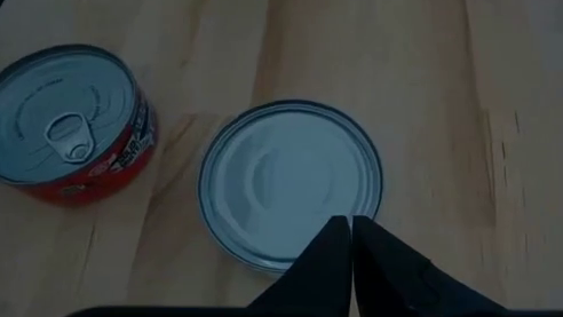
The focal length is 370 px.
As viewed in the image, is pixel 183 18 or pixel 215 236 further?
pixel 183 18

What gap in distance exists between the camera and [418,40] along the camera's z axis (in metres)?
0.241

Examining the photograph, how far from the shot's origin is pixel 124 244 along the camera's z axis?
0.653 ft

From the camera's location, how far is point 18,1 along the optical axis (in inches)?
11.55

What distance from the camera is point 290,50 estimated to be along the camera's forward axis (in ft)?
0.811

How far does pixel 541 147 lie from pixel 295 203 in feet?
0.485

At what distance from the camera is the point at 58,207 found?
21.2cm

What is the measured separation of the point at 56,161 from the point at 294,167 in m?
0.117

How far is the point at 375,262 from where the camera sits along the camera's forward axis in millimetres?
74

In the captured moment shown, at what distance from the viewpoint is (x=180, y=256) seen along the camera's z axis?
0.632 feet

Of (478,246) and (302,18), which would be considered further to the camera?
(302,18)

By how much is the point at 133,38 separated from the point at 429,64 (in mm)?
200

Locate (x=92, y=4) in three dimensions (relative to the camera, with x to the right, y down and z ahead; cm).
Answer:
(-13.7, -11.2, 28.5)

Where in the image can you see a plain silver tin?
[287, 183]

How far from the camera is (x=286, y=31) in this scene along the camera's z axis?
0.838ft

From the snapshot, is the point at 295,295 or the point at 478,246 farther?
the point at 478,246

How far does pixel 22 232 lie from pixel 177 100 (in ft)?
0.361

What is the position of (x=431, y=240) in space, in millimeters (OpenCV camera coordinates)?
(77, 42, 182)
